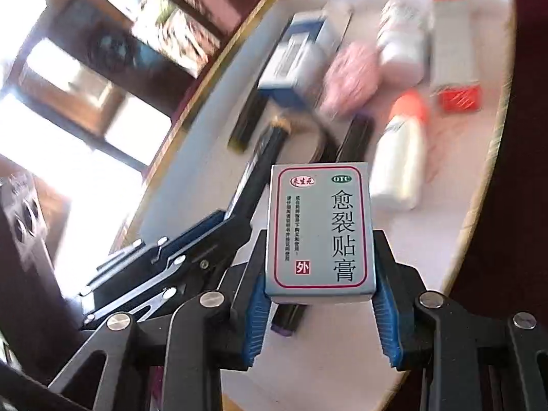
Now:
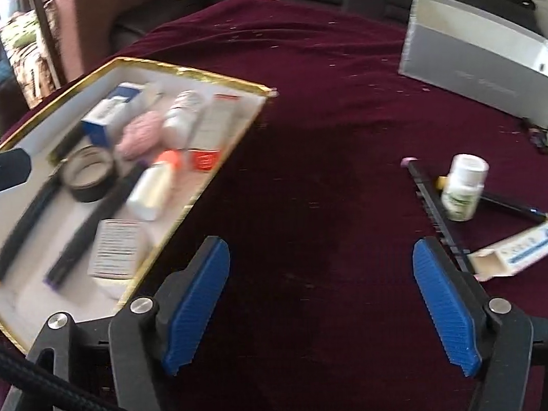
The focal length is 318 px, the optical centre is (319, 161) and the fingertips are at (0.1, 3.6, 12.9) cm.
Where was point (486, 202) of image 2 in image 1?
out of view
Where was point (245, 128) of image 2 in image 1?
[508, 33]
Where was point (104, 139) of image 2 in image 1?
[299, 101]
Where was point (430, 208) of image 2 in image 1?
out of view
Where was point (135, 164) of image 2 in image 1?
[353, 121]
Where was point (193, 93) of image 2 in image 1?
[401, 2]
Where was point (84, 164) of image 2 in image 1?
[283, 138]
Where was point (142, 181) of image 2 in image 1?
[383, 155]
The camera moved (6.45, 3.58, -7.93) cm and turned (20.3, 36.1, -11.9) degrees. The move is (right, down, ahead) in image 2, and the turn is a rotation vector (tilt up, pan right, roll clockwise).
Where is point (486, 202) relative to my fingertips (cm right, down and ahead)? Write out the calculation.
Same point in image 1: out of view, so can't triangulate
Depth ~ 29.2 cm
Right of the camera ~ 17.2 cm
Down from the camera ~ 4.3 cm
Offset = (right, down, depth) - fingertips = (17.2, 4.3, 29.2) - (0.1, 3.6, 12.9) = (17.1, 0.7, 16.3) cm
Between the fingers? no
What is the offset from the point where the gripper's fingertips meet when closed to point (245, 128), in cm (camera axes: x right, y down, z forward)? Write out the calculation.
Same point in image 1: (508, 33)
Lens distortion: too large to triangulate
Depth ~ 26.6 cm
Right of the camera = (x - centre x) * depth / focal length = (245 - 319) * 26.6 / 318 = -6.2 cm
Down from the camera = (y - centre y) * depth / focal length = (128 - 161) * 26.6 / 318 = -2.8 cm
Offset = (right, down, depth) - fingertips = (-6.2, -2.8, 26.6) - (0.1, 3.6, 12.9) = (-6.3, -6.4, 13.7) cm
Between the fingers? no
